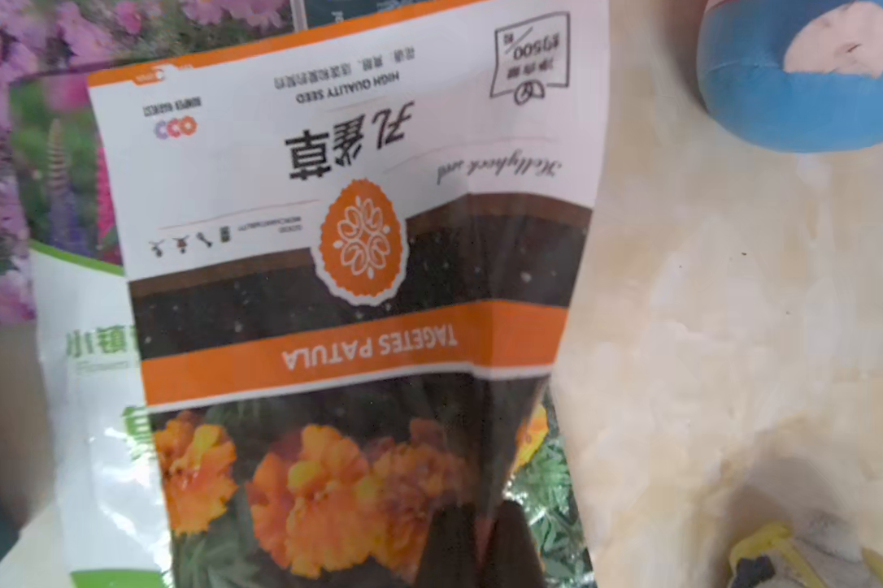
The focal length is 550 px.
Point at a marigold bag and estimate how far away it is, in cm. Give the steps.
Pixel: (355, 297)
Opposite edges: (145, 398), (559, 337)
Apparent span = sqrt((559 - 145)^2 + (398 - 337)^2) = 418 px
Actual span: about 8.6 cm
Depth = focal length * actual span / apparent span = 550 * 8.6 / 418 = 11.3 cm
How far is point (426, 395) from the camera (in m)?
0.108
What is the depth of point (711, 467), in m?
0.222
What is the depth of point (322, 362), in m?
0.111
